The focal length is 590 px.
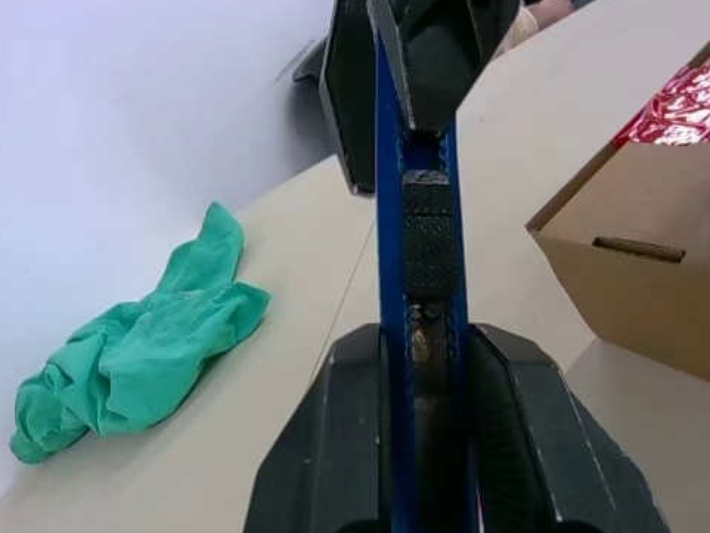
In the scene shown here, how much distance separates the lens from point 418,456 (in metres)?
0.085

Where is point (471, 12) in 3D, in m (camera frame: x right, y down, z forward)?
(0.020, -0.043, 0.098)

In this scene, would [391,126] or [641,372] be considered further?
[641,372]

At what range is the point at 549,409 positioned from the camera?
0.066 meters

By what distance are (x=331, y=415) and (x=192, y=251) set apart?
2.231ft

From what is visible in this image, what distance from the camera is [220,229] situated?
2.426 feet

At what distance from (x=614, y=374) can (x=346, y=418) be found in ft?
0.663

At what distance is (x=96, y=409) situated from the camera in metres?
0.534

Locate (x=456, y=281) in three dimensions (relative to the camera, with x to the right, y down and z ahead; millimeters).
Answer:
(17, 2, 94)

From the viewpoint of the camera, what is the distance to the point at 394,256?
3.84 inches

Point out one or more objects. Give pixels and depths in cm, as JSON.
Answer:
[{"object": "cutter", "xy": [415, 390], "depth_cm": 8.8}]

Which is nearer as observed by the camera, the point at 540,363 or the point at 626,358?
the point at 540,363

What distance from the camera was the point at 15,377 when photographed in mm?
552

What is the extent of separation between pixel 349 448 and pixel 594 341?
221 mm

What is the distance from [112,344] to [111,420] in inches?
3.33

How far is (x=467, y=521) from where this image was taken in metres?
0.084

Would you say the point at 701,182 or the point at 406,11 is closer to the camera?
the point at 406,11

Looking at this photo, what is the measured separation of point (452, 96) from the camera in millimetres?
103
